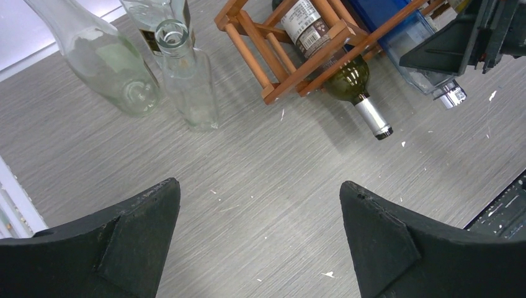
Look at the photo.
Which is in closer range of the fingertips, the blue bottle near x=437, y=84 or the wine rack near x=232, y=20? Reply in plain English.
Looks like the wine rack.
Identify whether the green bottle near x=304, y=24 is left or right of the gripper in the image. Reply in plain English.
Right, judging by the image.
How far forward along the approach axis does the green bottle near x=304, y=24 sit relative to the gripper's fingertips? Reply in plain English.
About 333 mm, forward only.
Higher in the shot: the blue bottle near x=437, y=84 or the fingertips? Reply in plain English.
In the shot, the blue bottle near x=437, y=84 appears higher than the fingertips.
